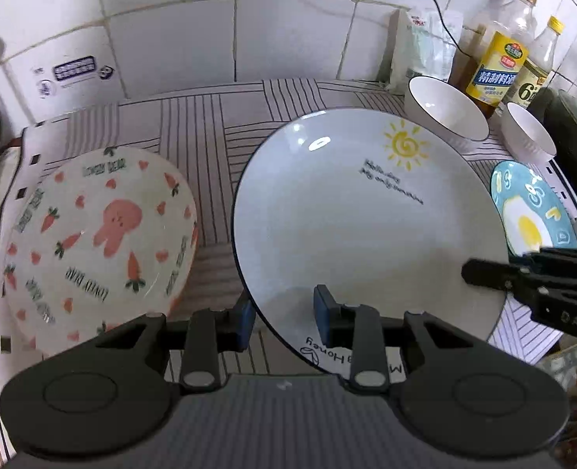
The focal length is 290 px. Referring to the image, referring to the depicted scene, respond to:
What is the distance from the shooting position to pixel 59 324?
7.09 inches

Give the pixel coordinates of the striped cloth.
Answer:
(209, 142)

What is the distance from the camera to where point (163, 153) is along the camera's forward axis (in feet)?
0.913

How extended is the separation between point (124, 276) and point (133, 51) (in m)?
0.251

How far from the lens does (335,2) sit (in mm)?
266

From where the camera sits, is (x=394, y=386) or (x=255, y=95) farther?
(x=255, y=95)

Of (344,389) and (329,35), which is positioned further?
(329,35)

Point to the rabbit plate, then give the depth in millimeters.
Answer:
[96, 243], 223 millimeters

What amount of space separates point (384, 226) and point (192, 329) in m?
0.166

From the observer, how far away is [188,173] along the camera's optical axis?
0.889ft

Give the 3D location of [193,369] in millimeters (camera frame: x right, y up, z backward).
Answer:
(-24, -34, -66)

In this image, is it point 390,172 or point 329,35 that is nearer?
point 390,172

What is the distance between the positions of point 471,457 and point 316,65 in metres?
0.417

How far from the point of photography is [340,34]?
1.028ft

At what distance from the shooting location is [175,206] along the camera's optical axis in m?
0.234

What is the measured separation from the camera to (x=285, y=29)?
0.292 metres

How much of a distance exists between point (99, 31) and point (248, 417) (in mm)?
363

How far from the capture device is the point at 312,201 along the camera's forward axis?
19.9 cm

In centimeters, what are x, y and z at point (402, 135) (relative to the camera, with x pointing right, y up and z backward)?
(9.2, 8.0, -21.6)
